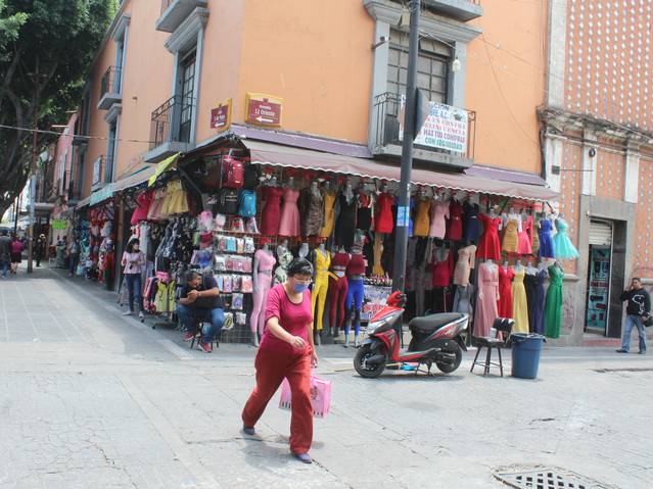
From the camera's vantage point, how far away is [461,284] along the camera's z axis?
1230 centimetres

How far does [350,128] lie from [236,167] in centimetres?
271

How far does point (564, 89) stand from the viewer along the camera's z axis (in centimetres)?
1450

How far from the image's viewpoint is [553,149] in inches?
562

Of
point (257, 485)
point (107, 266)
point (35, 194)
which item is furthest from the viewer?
point (35, 194)

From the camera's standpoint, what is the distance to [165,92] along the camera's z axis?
1516 cm

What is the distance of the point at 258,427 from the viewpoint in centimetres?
572

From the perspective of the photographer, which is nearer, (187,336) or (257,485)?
(257,485)

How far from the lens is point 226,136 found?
10.1 metres

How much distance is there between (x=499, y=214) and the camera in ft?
42.3

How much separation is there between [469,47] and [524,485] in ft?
34.3

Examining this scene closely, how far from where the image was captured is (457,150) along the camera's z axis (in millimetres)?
12241

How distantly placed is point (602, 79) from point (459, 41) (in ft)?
14.5

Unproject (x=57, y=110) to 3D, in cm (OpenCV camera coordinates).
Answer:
(-1325, -660, 3042)

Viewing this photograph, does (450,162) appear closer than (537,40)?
Yes

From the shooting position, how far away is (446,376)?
9.19m

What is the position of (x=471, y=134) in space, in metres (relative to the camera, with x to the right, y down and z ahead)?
(3.05, -2.32, 13.19)

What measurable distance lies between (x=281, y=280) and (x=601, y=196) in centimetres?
854

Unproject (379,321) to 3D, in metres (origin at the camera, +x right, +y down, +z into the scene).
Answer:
(0.73, 1.06, 8.65)

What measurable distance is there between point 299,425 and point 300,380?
1.13ft

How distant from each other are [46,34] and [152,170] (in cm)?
1404

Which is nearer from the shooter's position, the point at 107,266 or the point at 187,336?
the point at 187,336

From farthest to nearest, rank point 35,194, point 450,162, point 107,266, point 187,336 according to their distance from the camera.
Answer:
1. point 35,194
2. point 107,266
3. point 450,162
4. point 187,336
